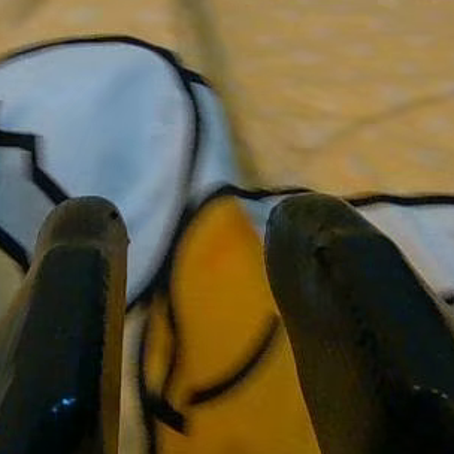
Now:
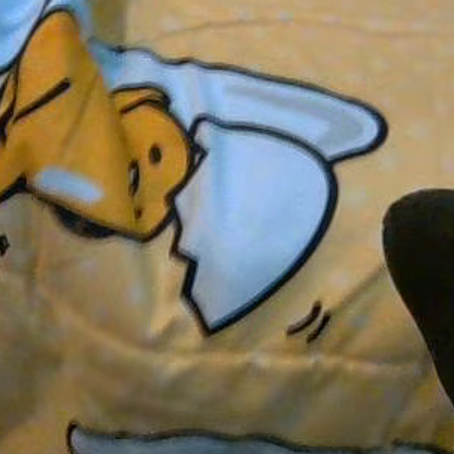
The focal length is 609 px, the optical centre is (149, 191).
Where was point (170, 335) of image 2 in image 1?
out of view
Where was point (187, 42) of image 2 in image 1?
[351, 163]
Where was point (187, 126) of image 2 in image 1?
hidden
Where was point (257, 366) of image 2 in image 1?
out of view
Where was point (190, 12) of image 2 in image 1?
[322, 108]
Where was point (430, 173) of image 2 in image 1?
out of view
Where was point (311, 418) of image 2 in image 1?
out of view
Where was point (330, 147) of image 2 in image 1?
out of view
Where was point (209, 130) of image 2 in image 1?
out of view
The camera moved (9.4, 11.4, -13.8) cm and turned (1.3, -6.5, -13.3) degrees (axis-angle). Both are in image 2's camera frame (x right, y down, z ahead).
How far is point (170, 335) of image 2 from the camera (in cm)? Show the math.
In image 1: out of view, so can't triangulate
Depth ≈ 30.5 cm
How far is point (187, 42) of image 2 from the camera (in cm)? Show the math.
In image 1: (351, 163)
Lens distortion: small
Without the rotation = (351, 163) rotated by (-1.3, 6.5, 13.3) degrees = (430, 233)
Shift in x = 430 - 187 = 243 px
Pixels from centre = 430 - 149 = 281 px
Depth = (focal length * move right - pixels from centre * move ahead) / shift = (609 * 9.4 - 281 * (-13.8)) / 243 = (5724.6 - (-3877.8)) / 243 = 9602.4 / 243 = 39.5 cm
